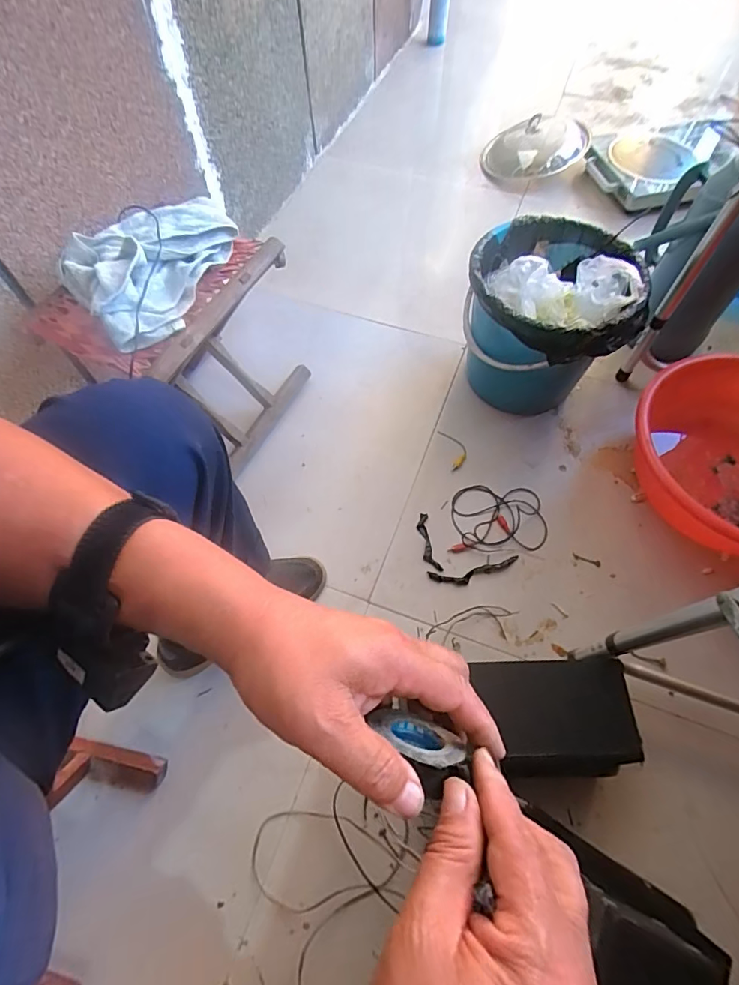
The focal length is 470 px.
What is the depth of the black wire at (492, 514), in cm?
83.1
